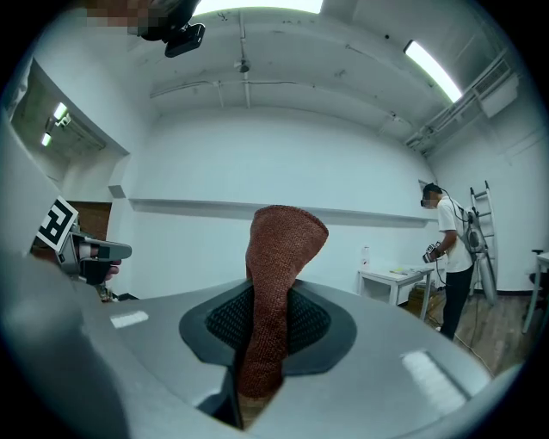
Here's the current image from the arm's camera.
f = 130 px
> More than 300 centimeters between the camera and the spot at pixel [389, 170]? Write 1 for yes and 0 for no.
0
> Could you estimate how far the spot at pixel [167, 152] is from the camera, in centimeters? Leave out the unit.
132.3
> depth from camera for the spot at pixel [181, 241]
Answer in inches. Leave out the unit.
50.3
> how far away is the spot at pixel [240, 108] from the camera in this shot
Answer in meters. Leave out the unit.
1.526
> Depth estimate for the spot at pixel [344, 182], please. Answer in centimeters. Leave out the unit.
139.0
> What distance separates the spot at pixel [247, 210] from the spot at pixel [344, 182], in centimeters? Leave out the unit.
116.8
